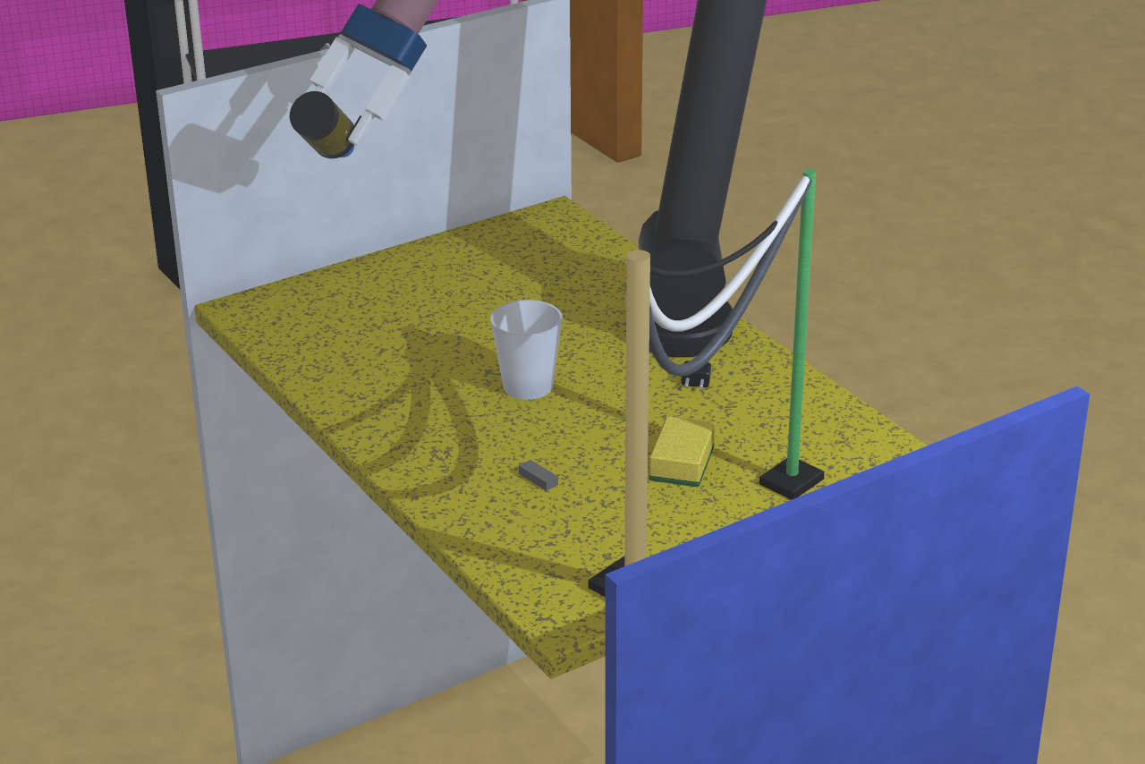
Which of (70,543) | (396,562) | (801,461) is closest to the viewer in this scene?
(801,461)

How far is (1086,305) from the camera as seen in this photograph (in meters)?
4.599

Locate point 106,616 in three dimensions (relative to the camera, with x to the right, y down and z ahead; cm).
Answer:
(-82.3, 41.4, 368.0)

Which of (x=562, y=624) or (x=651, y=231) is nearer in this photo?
(x=562, y=624)

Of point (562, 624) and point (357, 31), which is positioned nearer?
point (562, 624)

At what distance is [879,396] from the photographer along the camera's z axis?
428.3cm

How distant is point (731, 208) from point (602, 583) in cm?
279.3

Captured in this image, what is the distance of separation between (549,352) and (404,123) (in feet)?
1.629

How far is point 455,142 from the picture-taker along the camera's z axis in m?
3.015

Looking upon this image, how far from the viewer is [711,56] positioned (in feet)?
8.434

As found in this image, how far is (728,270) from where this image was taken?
15.581 feet

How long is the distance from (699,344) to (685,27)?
3.390 meters

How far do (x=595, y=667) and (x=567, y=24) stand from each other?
1133mm

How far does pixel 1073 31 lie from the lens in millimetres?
5943

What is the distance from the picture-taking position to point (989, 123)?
5.420 meters

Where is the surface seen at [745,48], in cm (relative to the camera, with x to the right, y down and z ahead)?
(21.3, -41.0, 256.8)

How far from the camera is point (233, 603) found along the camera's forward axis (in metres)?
3.167
